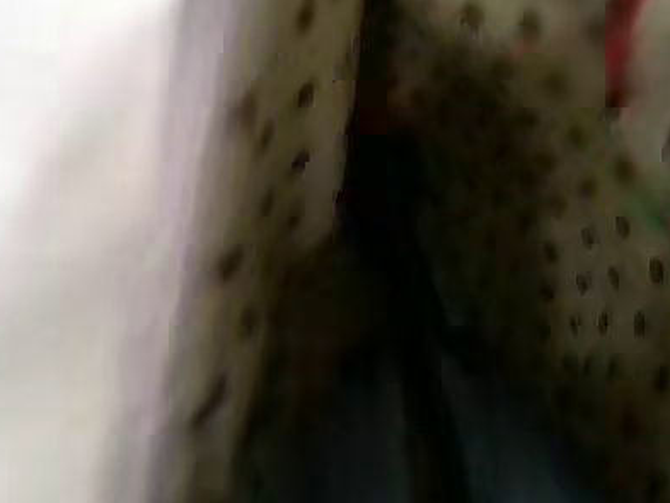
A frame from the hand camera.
Identify the one closer to the camera: the spot at column 379, row 437 or the spot at column 565, row 283. Use a full sentence.
Looking at the spot at column 379, row 437 and the spot at column 565, row 283, the camera sits closer to the spot at column 379, row 437.
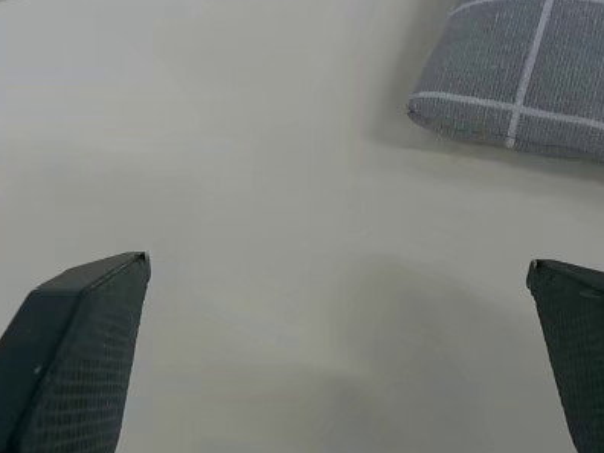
Identify the one closer to the camera: the spot at column 104, row 322 or the spot at column 383, row 188. Use a full sentence.
Looking at the spot at column 104, row 322 and the spot at column 383, row 188, the camera sits closer to the spot at column 104, row 322.
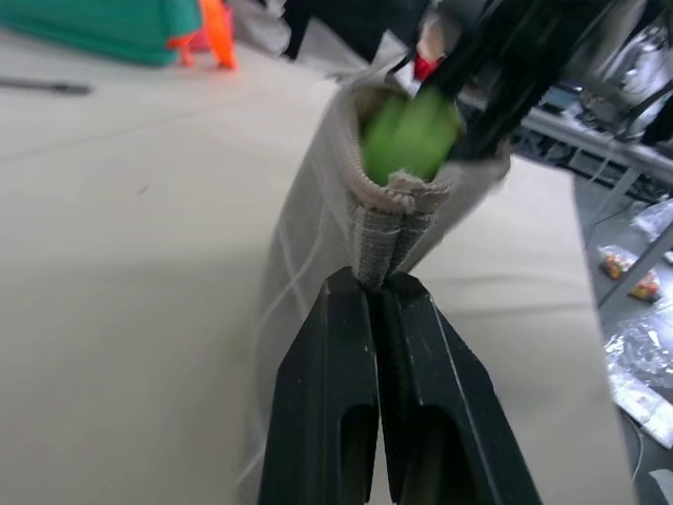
Identify the one closer to the camera: the spot at column 421, row 341 or the spot at column 151, row 60. Use a full sentence.
Looking at the spot at column 421, row 341 and the spot at column 151, row 60, the camera sits closer to the spot at column 421, row 341.
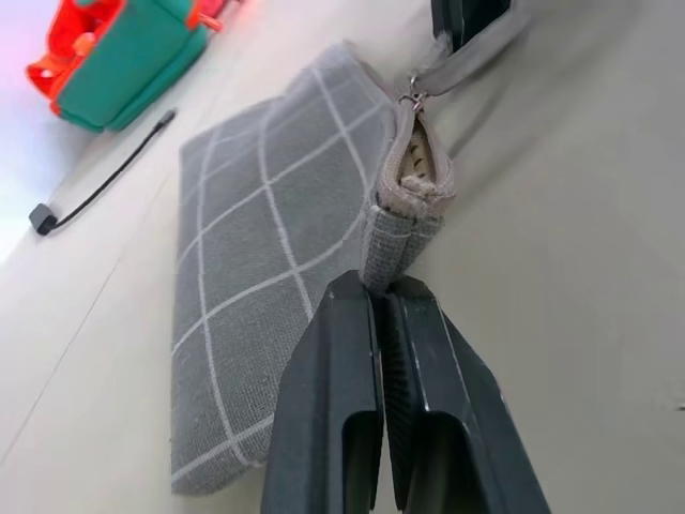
Identify the one closer to the camera: the spot at column 362, row 302 or the spot at column 210, row 180. Use a full sentence.
Looking at the spot at column 362, row 302 and the spot at column 210, row 180, the camera sits closer to the spot at column 362, row 302.
